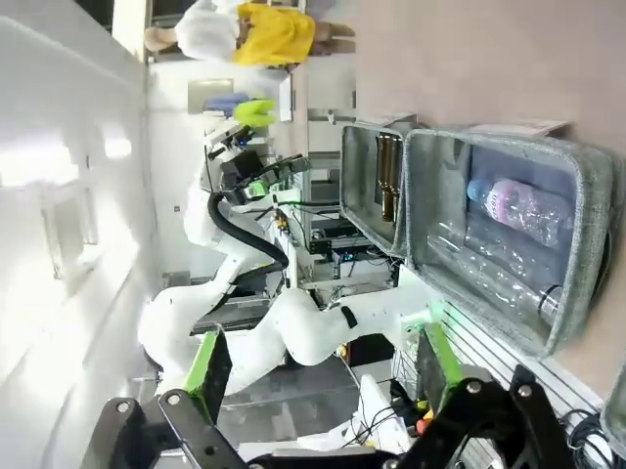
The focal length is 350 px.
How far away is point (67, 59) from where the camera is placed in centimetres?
226.6

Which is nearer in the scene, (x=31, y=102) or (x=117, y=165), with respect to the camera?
(x=31, y=102)

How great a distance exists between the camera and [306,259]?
239.4cm

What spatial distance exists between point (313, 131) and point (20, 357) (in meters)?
2.38

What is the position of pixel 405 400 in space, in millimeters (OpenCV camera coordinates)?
(282, 487, 990)

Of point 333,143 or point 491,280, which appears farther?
point 333,143

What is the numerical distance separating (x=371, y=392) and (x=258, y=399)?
2729 mm

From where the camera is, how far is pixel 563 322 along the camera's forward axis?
27.7 centimetres

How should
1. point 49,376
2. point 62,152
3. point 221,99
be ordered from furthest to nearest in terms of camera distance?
point 221,99, point 62,152, point 49,376

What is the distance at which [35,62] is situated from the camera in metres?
1.78

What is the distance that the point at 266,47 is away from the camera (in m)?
2.00

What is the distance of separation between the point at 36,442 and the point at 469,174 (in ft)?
8.28

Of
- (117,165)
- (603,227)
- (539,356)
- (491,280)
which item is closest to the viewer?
(603,227)

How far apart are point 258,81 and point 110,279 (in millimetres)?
3314

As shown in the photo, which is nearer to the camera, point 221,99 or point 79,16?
point 79,16

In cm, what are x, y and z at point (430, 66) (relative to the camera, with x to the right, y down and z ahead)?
(21.0, -31.2, 55.9)

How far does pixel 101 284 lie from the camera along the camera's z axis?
2.87 meters

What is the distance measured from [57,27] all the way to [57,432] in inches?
121.01

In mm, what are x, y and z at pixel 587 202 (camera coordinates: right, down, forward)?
(229, -32, 233)

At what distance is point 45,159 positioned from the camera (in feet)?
6.75

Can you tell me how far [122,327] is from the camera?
127.20 inches

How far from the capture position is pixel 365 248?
8.420 ft

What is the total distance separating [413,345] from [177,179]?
4.55 meters
